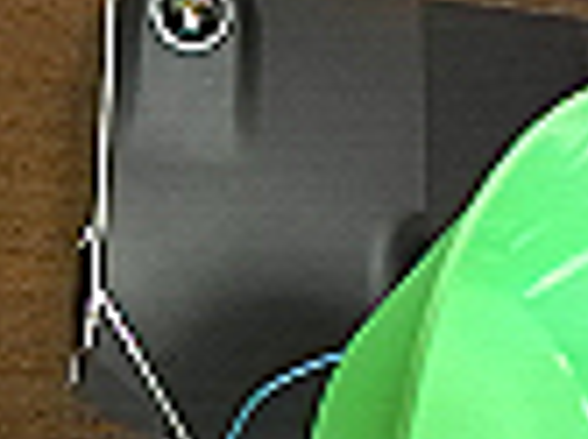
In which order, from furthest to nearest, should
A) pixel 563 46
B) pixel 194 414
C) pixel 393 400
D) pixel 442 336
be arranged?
pixel 563 46 → pixel 194 414 → pixel 442 336 → pixel 393 400

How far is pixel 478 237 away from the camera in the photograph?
0.626ft

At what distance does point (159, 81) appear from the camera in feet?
1.442

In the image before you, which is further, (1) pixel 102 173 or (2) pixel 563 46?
(2) pixel 563 46

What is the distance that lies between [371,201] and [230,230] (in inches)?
4.08

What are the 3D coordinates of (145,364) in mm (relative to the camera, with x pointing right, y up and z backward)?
(-93, -91, -391)

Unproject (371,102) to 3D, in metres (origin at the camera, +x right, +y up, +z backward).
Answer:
(0.055, 0.084, -0.478)

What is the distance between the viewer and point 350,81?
18.75 inches

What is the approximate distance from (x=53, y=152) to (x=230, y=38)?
30.3 centimetres

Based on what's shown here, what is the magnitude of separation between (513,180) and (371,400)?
0.068 metres

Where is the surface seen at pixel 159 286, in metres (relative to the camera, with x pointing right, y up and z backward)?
(-0.087, -0.043, -0.405)

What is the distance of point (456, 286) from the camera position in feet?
0.653

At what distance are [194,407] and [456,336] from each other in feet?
0.780

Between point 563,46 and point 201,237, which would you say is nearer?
point 201,237

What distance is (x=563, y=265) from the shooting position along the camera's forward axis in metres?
0.203

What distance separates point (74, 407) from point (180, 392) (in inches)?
11.84

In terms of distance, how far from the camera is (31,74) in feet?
2.200

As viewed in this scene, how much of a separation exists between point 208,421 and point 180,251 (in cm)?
11.0

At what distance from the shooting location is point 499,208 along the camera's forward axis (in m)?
0.178

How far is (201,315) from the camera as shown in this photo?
0.407 m

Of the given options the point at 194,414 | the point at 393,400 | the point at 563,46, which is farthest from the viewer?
the point at 563,46

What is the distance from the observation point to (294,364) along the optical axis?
0.411m
